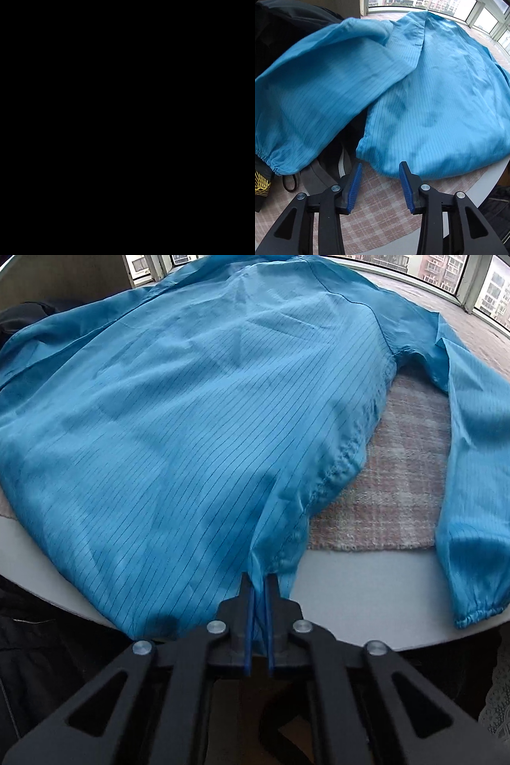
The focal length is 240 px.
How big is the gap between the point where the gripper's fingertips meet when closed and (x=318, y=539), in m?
0.043

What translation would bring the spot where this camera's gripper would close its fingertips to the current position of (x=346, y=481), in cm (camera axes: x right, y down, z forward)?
(4.8, -5.7, 0.1)

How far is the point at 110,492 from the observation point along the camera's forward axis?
5.77 inches

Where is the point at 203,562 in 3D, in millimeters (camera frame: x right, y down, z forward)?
(-26, 26, 120)

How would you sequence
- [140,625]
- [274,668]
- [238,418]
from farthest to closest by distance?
[238,418], [140,625], [274,668]

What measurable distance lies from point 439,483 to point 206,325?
0.932 feet

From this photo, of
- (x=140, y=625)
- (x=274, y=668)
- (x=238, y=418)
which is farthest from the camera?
(x=238, y=418)

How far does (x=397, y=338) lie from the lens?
0.170 metres

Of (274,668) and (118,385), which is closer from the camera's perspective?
(274,668)

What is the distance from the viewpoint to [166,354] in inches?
7.82

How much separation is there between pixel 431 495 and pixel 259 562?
13.5 cm

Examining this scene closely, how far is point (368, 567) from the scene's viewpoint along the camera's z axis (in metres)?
0.133

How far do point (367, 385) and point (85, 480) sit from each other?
225 mm

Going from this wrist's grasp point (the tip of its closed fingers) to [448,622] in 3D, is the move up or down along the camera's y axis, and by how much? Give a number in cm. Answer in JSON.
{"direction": "down", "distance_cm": 3.6}

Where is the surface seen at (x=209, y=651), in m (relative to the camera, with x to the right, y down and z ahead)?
(-0.014, 0.044, 0.065)

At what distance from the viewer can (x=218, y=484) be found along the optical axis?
130mm

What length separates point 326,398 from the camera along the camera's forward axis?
136 mm

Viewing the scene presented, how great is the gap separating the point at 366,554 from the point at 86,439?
0.241 metres

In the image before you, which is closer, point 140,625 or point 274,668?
point 274,668

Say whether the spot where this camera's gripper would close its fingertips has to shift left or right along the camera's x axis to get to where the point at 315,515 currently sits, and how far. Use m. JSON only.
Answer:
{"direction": "right", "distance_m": 0.034}

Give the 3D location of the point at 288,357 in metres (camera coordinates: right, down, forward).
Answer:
(0.028, -0.131, 0.175)

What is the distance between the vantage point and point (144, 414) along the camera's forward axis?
17.5 cm

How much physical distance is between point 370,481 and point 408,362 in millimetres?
161

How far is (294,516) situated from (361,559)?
5.6 cm

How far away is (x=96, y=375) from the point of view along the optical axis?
0.215 m

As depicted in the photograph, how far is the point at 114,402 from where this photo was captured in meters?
0.183

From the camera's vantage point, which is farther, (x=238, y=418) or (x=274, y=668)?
(x=238, y=418)
